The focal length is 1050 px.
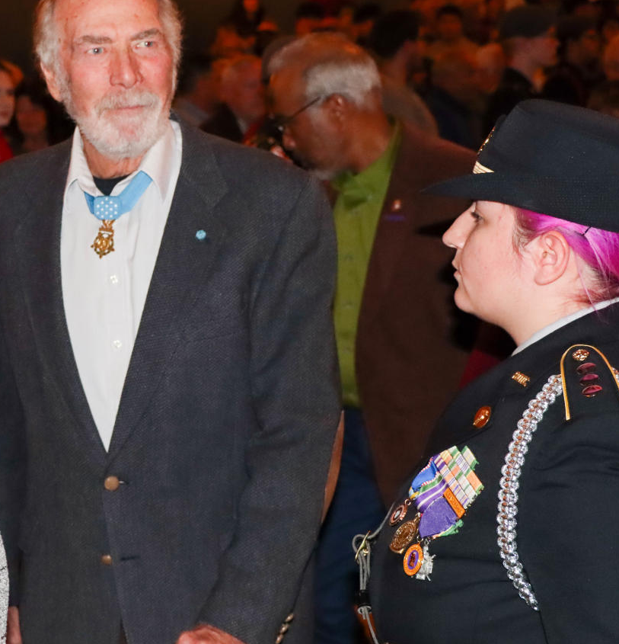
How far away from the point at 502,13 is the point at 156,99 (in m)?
9.35

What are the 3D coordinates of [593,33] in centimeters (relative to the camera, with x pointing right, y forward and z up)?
(214, 782, 217)

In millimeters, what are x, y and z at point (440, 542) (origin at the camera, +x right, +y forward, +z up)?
(176, 1411, -295)

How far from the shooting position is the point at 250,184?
6.35 ft

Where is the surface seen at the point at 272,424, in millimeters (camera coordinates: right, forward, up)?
(-67, 1887, -183)

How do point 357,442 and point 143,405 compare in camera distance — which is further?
point 357,442

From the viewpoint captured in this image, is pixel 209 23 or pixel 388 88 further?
pixel 209 23

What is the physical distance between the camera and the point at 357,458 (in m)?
3.23

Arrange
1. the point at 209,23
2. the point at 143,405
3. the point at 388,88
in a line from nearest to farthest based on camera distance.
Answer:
the point at 143,405
the point at 388,88
the point at 209,23

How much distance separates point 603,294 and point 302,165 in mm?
1935

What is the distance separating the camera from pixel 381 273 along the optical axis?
9.57 feet

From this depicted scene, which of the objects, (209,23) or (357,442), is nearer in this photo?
(357,442)

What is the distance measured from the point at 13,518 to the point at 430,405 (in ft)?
4.15

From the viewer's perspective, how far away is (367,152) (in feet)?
10.2

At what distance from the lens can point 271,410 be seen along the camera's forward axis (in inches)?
74.4

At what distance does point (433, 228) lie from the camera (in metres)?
2.88

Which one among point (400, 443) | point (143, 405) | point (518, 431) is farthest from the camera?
point (400, 443)

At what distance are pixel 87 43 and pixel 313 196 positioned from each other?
509 mm

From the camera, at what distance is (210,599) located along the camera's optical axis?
1.83 meters

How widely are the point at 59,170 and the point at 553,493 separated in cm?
124

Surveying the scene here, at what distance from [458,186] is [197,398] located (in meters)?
0.63

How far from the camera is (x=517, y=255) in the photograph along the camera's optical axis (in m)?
1.44

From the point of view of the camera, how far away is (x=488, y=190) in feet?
4.78
